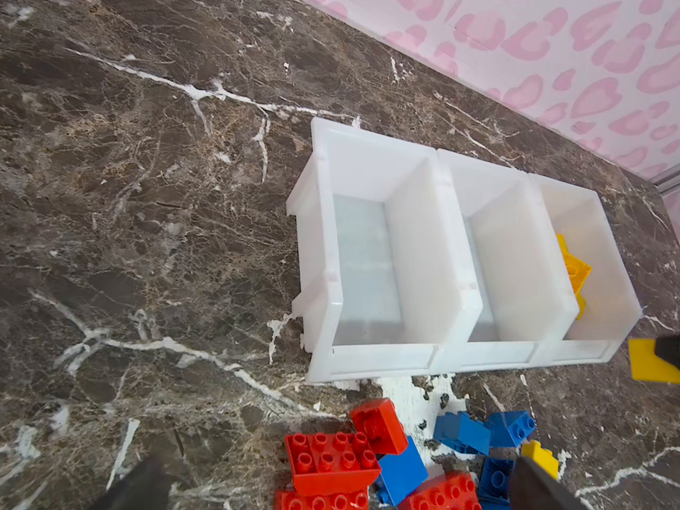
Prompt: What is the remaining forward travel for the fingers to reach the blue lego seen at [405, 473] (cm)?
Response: Approx. 11.6 centimetres.

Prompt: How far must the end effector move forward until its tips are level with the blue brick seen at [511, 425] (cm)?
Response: Looks like 15.4 centimetres.

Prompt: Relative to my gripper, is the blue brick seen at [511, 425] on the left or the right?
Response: That's right.

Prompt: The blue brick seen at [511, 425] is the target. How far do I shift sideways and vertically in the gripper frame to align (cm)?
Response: The gripper should go 15.0 centimetres to the right and 15.8 centimetres down.

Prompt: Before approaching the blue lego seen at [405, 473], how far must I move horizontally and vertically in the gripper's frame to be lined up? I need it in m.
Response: To line the gripper up with the blue lego seen at [405, 473] in its own frame, it should move 0.053 metres to the right and 0.163 metres down.

